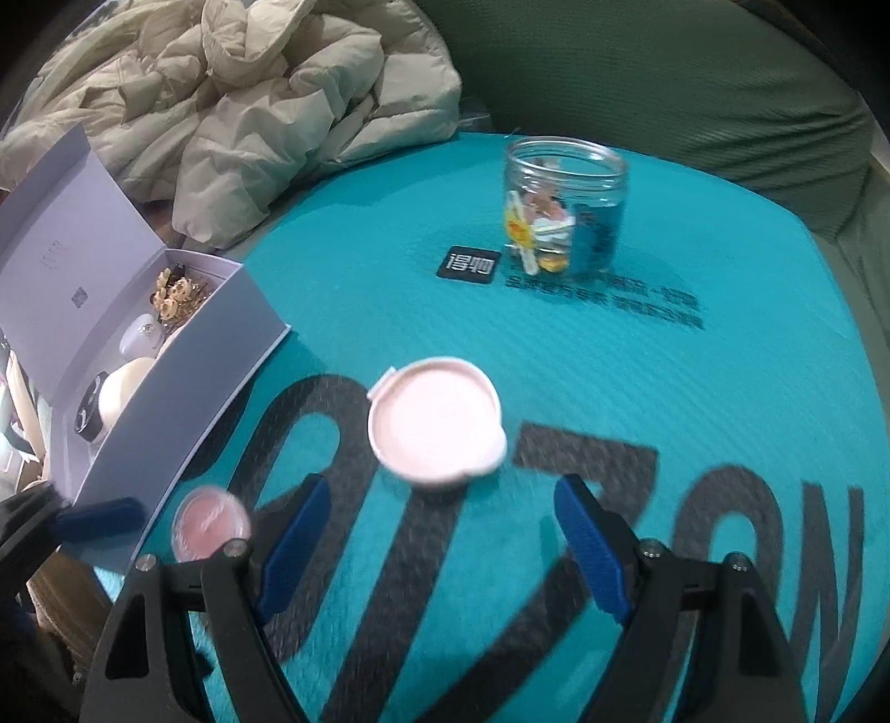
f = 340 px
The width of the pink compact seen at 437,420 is 6 centimeters.
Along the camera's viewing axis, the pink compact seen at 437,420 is 15 centimeters out.
